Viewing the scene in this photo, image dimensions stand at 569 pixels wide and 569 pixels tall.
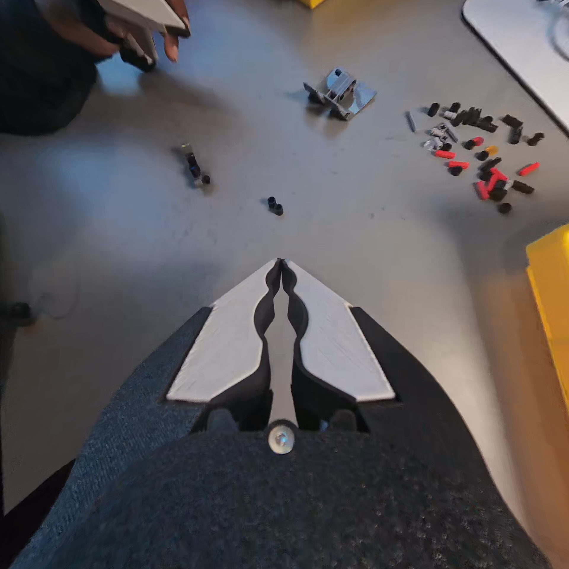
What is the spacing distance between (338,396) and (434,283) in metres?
0.168

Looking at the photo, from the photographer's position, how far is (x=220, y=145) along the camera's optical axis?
25.0 centimetres

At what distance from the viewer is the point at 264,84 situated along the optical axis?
0.864ft

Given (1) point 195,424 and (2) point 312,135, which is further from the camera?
(2) point 312,135

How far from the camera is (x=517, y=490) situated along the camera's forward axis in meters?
0.154

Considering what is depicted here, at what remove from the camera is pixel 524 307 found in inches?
7.07

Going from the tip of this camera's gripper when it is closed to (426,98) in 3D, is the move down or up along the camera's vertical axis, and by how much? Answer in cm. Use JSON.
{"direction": "up", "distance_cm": 16.9}

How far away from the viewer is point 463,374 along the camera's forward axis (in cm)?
17.3

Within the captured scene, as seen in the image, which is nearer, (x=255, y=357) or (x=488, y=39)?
(x=255, y=357)

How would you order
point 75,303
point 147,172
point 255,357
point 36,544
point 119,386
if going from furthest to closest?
1. point 147,172
2. point 75,303
3. point 119,386
4. point 255,357
5. point 36,544

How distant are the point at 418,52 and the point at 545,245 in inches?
9.49

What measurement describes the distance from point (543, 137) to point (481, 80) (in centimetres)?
8.4

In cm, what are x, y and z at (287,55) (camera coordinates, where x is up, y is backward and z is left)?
(25.9, -27.0, -0.4)

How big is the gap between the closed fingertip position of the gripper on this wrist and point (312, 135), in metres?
0.163

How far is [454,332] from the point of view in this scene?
18.1 centimetres

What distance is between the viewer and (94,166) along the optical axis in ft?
0.854

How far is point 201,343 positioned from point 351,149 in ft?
0.763

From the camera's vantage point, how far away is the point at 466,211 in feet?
0.666

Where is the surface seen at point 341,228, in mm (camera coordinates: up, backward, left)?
(50, -212, -51)

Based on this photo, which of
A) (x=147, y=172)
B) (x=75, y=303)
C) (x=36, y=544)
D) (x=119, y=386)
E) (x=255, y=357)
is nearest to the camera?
(x=36, y=544)

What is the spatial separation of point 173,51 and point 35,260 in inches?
9.97

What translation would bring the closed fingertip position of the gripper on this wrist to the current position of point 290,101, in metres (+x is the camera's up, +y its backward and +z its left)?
(0.180, -0.101, -0.006)

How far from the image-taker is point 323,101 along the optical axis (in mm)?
237

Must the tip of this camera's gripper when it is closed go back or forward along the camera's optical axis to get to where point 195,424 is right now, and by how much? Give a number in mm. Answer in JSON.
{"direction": "back", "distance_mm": 95}

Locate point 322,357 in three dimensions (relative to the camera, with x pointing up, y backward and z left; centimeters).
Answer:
(-2.3, -7.5, -1.2)

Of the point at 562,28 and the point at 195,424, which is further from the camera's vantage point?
the point at 562,28

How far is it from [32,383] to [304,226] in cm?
27.4
